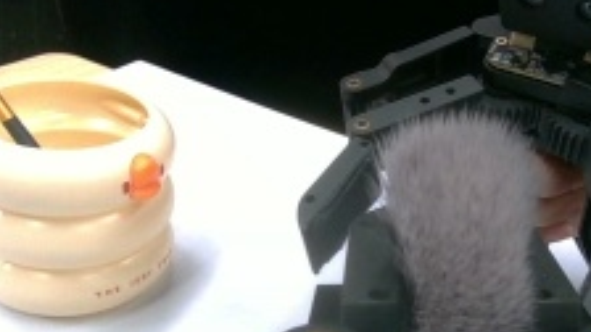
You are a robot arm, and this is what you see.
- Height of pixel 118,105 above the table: 88 millimetres.
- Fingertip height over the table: 177 millimetres.
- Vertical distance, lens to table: 244 millimetres.
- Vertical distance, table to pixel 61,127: 73 millimetres.
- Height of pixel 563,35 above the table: 199 millimetres.
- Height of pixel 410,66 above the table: 177 millimetres.
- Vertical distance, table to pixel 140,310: 0 millimetres.
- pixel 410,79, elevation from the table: 172 millimetres.
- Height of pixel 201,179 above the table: 0 millimetres.
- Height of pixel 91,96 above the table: 90 millimetres.
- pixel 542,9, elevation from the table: 205 millimetres.
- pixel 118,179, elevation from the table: 87 millimetres.
